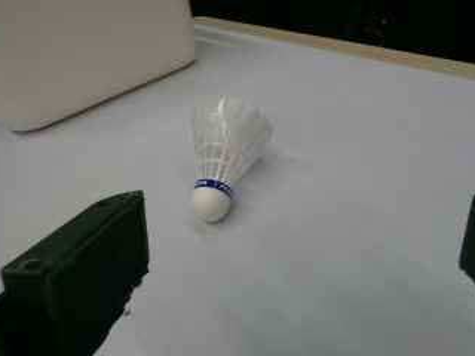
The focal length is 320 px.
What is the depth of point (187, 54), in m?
0.412
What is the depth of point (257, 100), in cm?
33.4
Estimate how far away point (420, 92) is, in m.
0.309
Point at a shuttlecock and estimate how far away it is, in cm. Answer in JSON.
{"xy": [230, 129], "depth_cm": 21.8}
